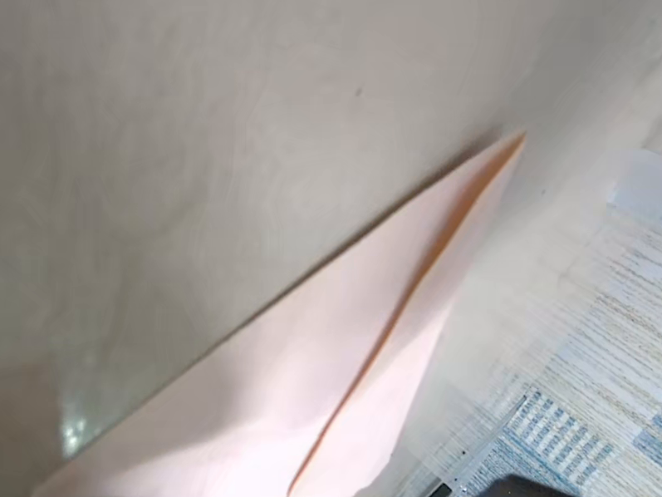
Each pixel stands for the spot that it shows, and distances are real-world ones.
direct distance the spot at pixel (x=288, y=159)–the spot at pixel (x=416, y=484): 39.2 centimetres
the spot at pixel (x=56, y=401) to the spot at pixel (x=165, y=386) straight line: 2.0 centimetres
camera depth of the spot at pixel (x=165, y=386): 8.1 centimetres
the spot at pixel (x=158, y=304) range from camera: 6.8 centimetres
